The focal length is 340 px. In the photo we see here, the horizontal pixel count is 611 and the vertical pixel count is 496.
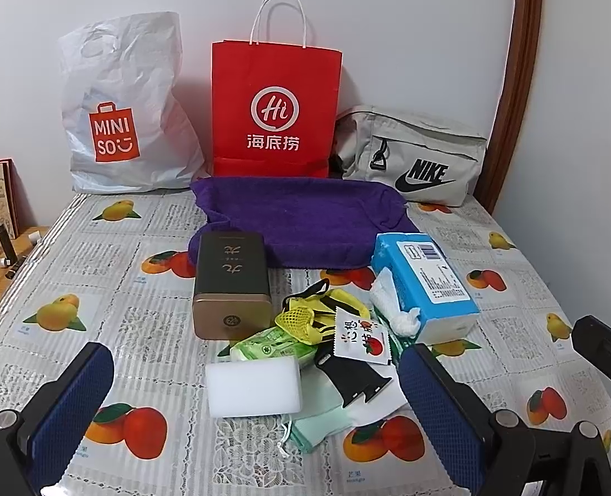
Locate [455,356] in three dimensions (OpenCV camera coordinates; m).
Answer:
(0.192, 0.134, 0.386)

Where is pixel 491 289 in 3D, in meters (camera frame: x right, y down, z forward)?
(0.311, 0.067, 0.503)

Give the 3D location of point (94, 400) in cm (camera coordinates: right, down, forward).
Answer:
(-6.2, 4.6, 8.0)

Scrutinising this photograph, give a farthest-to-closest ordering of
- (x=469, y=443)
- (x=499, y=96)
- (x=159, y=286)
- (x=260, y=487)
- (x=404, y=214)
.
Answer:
(x=499, y=96), (x=404, y=214), (x=159, y=286), (x=260, y=487), (x=469, y=443)

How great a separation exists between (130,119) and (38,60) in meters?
0.380

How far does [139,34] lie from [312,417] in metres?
0.555

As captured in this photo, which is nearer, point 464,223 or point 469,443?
point 469,443

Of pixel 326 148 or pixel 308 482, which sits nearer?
pixel 308 482

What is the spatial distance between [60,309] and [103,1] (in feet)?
2.020

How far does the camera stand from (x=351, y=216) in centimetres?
60.9

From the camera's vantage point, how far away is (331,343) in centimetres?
35.8

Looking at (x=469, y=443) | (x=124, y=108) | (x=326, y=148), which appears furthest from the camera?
(x=326, y=148)

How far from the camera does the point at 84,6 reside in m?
0.465

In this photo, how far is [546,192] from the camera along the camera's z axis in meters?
0.675

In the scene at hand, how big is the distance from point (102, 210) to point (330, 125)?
0.442 metres

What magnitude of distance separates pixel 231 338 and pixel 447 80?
74.8 cm

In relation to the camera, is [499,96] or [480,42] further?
[499,96]

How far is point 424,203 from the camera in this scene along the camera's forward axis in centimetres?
70.9

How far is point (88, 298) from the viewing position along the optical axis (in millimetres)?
362

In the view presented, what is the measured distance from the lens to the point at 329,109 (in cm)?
58.8

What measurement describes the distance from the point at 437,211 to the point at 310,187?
0.933 feet

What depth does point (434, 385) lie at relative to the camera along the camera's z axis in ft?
0.294

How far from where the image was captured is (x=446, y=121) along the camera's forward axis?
70.4 cm
